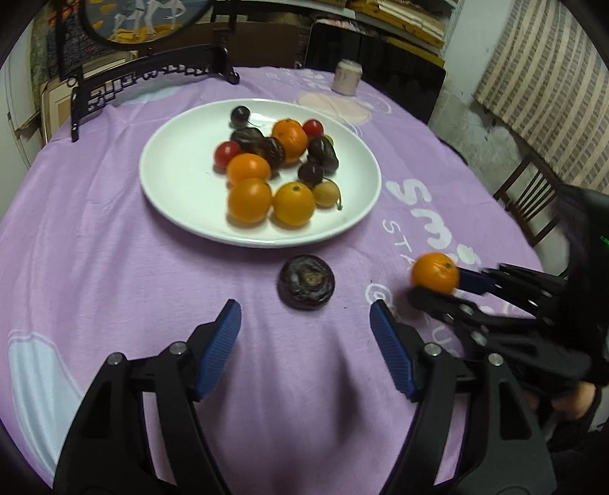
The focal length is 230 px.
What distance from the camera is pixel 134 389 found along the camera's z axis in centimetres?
5.8

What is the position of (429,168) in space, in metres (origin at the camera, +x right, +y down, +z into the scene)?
(0.213, -0.124, 0.342)

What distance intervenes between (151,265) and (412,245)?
0.811ft

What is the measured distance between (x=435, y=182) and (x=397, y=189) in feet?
0.317

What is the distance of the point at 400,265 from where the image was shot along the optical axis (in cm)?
21.0

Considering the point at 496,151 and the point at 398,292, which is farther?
the point at 496,151

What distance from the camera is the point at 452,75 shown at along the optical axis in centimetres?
107.5

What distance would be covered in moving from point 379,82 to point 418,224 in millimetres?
1283

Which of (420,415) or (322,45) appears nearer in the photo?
(420,415)

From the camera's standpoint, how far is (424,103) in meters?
1.242

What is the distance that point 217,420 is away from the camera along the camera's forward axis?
0.347ft

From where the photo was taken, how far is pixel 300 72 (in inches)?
22.14

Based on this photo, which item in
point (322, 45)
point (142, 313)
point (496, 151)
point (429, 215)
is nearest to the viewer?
point (142, 313)

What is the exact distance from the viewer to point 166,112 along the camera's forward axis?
1.005 feet

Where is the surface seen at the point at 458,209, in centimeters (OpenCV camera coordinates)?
(22.9, -4.8, 29.2)

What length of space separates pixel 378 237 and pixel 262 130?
0.205 m

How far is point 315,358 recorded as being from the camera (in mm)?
146
